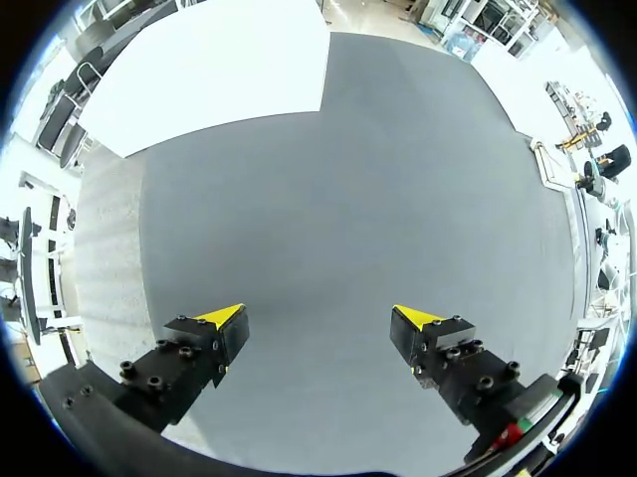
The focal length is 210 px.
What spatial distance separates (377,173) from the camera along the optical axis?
279 mm

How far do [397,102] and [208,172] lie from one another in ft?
1.117

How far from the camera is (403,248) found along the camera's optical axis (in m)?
0.265

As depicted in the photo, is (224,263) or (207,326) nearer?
(207,326)

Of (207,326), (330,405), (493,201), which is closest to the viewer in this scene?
(207,326)

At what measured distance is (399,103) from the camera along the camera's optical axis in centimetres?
30.8

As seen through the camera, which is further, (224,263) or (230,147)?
(230,147)

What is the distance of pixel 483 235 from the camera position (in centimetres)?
28.1

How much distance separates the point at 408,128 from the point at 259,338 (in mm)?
389

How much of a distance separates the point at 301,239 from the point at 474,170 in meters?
0.341

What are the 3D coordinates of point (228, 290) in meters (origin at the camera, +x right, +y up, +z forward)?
(-0.112, -0.067, 0.241)

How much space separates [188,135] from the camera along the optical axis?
0.265 meters

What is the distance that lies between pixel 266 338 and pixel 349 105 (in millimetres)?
367

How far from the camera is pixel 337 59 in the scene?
31.9 centimetres

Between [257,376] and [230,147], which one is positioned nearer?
[257,376]

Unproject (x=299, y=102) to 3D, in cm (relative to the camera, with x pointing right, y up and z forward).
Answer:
(-2.7, 19.1, 25.6)

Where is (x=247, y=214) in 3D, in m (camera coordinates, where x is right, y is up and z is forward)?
(-0.090, 0.029, 0.257)

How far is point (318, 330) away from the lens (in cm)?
24.2

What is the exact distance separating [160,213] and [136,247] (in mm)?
71

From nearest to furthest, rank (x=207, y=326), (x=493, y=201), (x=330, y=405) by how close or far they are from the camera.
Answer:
(x=207, y=326) → (x=330, y=405) → (x=493, y=201)

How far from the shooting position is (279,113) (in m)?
0.273

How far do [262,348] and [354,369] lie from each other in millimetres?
124

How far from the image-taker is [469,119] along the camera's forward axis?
326 mm
